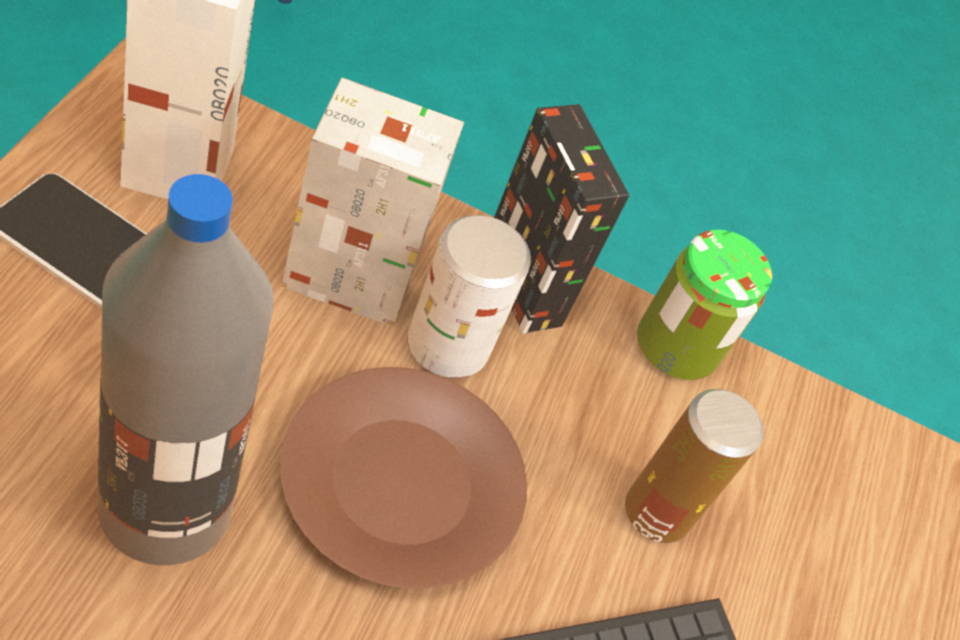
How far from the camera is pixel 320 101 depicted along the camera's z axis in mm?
2225

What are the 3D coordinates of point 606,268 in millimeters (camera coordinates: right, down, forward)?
(219, -89, 2158)

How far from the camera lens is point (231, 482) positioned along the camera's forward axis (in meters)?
0.77

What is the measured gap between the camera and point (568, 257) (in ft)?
3.04

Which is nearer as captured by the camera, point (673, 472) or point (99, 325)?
point (673, 472)

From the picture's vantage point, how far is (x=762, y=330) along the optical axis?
2.16 meters

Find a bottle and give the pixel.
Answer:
[179,377]

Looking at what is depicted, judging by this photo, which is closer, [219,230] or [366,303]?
[219,230]

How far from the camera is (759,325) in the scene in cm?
216.9

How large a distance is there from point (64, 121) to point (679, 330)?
0.52 meters

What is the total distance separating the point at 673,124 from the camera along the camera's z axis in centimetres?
243.1

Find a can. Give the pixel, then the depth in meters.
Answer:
(693,465), 0.832 meters

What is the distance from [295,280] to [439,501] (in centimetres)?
20.8

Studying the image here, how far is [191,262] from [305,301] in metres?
0.36

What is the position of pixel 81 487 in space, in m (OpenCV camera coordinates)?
(-0.264, 0.111, 0.827)

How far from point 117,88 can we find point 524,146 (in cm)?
35.8

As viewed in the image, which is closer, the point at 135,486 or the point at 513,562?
the point at 135,486

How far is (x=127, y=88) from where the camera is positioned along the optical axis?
2.961ft

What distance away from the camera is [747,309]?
94.4 cm
